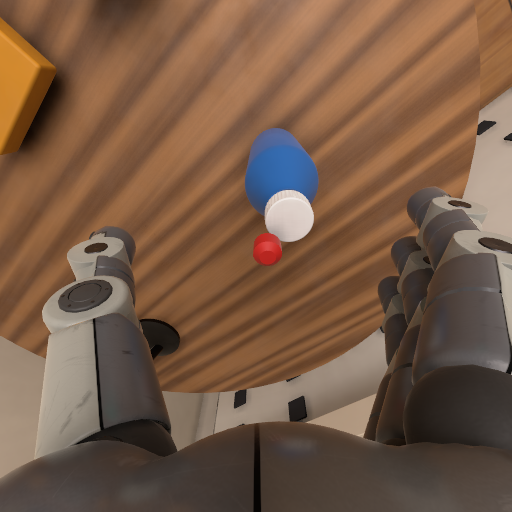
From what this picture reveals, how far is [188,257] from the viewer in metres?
0.444

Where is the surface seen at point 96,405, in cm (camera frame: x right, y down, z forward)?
(-3.9, 3.7, 6.2)

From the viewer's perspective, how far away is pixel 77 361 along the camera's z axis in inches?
2.84

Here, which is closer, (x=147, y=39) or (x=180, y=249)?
(x=147, y=39)

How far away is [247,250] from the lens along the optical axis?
1.425 ft

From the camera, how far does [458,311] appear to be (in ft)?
0.188

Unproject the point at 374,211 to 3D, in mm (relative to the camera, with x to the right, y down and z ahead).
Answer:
(183, -69, 393)

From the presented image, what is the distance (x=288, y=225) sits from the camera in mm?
167

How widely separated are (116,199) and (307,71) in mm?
318

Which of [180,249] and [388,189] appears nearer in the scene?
[388,189]

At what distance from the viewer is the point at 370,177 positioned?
365 millimetres

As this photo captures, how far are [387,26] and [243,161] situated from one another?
216 millimetres

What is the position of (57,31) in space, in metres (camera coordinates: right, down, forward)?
(-0.223, -0.253, 0.285)

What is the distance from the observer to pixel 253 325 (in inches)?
20.95

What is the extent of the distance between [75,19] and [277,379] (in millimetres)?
716

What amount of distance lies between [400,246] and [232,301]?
38.3cm

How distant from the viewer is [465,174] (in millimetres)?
361

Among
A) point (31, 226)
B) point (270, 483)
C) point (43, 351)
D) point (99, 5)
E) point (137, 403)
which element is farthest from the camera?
point (43, 351)

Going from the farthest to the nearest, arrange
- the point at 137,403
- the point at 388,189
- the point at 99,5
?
the point at 388,189 > the point at 99,5 > the point at 137,403

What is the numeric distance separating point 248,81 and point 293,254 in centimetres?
25.7

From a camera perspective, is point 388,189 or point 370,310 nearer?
point 388,189

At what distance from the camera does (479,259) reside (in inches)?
2.84

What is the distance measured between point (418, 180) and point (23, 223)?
2.031 ft
